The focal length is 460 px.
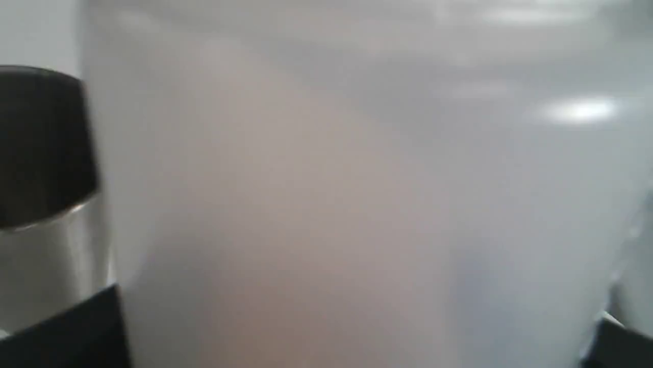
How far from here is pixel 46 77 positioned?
0.188m

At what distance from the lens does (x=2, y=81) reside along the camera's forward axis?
0.185 meters

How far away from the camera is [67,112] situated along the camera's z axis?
0.646ft

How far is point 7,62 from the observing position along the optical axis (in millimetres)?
353
